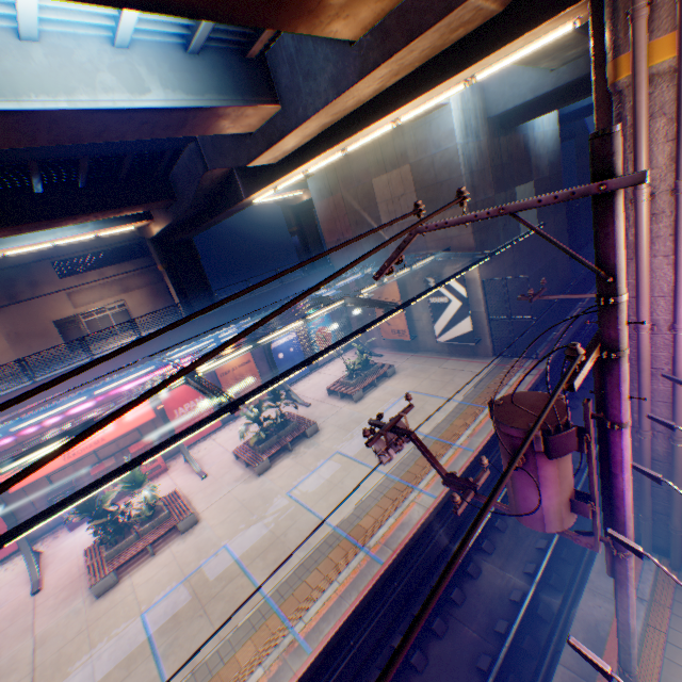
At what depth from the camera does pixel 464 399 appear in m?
17.6

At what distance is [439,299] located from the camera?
68.4ft

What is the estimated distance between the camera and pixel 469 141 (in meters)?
18.0

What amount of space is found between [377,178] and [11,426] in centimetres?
2103

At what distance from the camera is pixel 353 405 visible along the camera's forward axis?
20.2m

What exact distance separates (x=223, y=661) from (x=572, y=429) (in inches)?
438

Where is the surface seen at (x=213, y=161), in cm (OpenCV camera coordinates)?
(-558, -787, 1494)

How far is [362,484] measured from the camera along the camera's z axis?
45.8ft

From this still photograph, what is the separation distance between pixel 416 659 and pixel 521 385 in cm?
1260

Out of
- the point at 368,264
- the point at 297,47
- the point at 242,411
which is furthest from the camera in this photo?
the point at 368,264

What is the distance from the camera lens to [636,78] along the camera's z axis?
5.47 meters

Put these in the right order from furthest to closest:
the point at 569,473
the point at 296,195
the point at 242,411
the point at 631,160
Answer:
the point at 296,195 → the point at 242,411 → the point at 631,160 → the point at 569,473

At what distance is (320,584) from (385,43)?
14.6m

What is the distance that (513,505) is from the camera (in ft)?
15.1

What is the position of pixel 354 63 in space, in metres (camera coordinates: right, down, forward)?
(0.33, -6.88, 8.45)

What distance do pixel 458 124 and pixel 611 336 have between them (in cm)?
1818

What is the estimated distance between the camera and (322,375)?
25812mm

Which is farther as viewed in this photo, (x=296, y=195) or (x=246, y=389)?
(x=296, y=195)

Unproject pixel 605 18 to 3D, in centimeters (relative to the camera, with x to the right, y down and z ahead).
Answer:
(443, -539, 570)

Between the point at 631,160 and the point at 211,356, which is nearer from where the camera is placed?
the point at 211,356

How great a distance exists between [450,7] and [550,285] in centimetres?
2475

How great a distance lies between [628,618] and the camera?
436 centimetres
